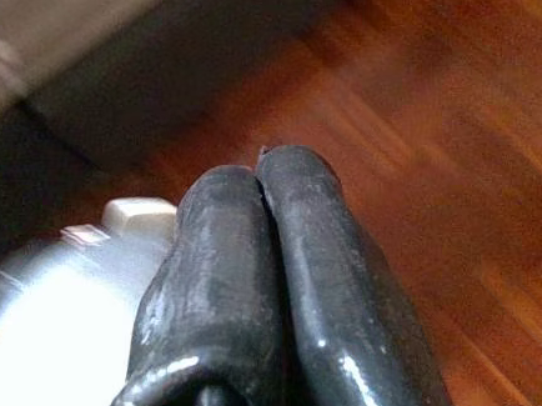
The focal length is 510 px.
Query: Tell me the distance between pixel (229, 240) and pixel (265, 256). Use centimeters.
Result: Approx. 0.5 cm
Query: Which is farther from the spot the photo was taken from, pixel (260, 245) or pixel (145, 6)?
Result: Pixel (145, 6)
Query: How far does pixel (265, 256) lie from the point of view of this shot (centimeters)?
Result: Approx. 6.3 cm
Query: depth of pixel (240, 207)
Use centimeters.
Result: Approx. 7.0 cm
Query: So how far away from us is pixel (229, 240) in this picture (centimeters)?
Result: Approx. 6.3 cm
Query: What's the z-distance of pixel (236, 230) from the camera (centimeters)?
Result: Approx. 6.5 cm
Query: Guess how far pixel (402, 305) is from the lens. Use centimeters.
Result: Approx. 6.3 cm
